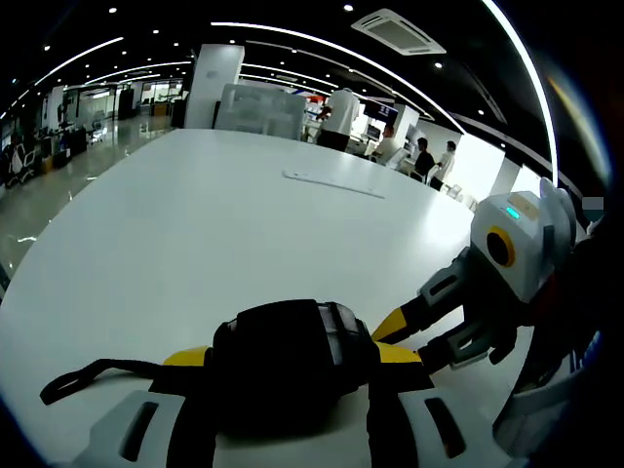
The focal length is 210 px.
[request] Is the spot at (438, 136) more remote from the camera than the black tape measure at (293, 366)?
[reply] Yes
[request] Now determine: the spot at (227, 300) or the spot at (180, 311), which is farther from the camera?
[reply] The spot at (227, 300)
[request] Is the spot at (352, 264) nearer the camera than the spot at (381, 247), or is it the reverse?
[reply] The spot at (352, 264)
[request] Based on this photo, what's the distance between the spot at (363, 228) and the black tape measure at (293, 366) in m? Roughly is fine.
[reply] 0.30 m
